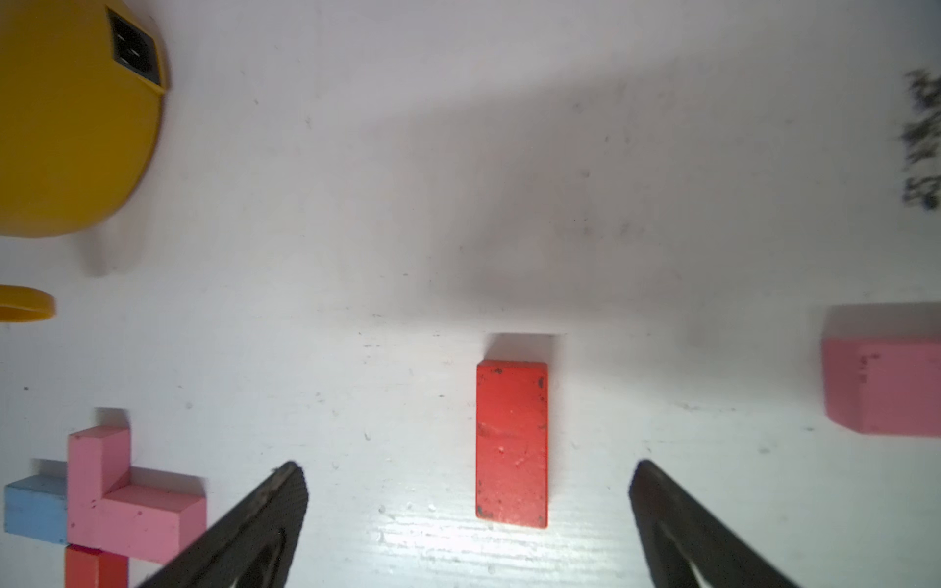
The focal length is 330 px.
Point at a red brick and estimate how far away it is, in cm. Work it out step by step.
Position in the image: (510, 442)
Edges: (476, 444), (548, 444)
Apparent size = 548 - 476 = 72 px
Real size ≈ 2.9 cm
Distance from the camera = focal length · real size / apparent size = 330 · 2.9 / 72 = 13.3 cm
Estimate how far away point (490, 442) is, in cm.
13.7
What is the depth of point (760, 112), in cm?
13.1
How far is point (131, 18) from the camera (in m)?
0.193
